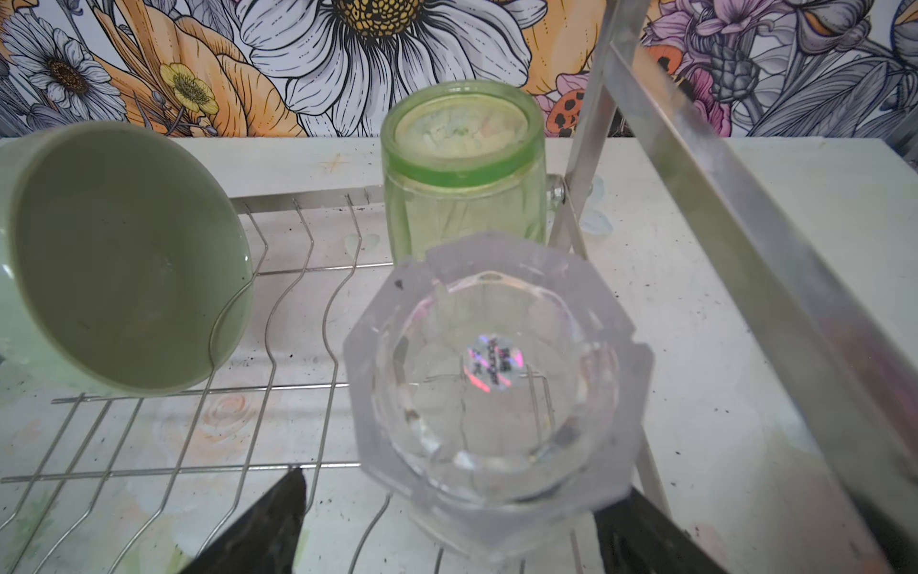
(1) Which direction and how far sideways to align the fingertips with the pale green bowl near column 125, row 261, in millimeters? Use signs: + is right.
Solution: -163
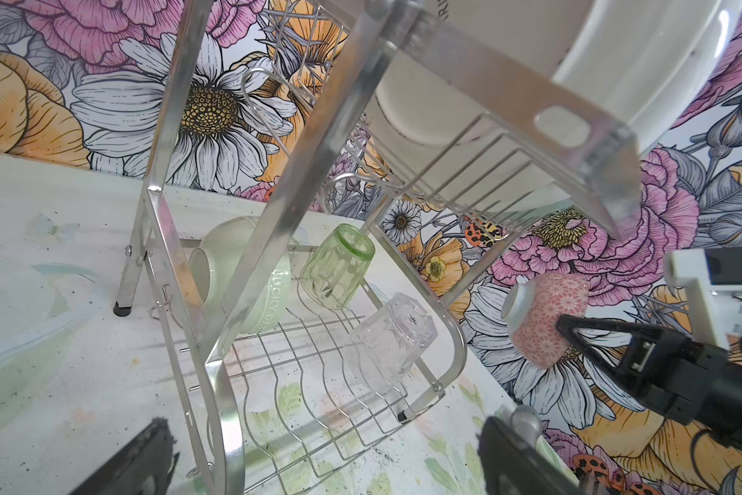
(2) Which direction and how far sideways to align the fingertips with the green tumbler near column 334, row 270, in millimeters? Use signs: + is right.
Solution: 14
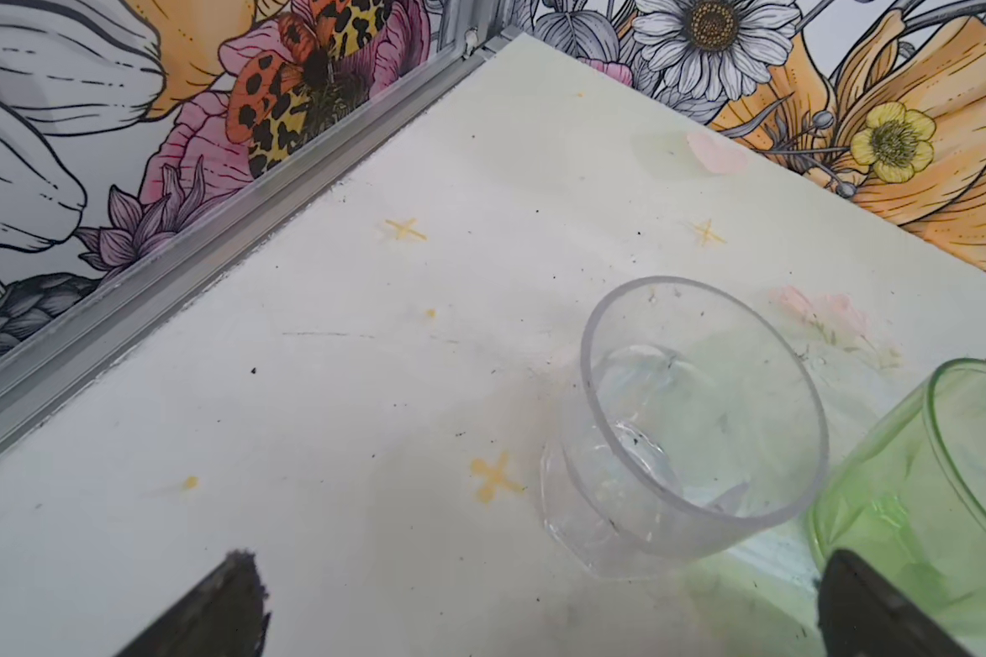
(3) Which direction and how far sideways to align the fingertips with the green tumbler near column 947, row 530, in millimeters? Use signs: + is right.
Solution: 135
